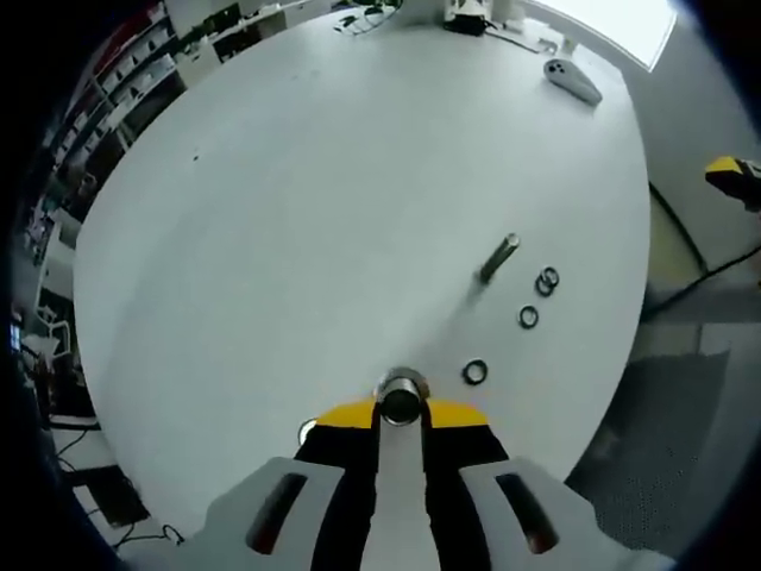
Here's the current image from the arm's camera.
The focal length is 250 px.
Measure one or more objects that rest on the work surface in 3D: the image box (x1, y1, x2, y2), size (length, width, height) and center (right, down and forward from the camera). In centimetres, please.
1. metal bolt: [478, 233, 520, 286], [1.1, 0.9, 6.1], [7.7, -1.6, 15.6] cm

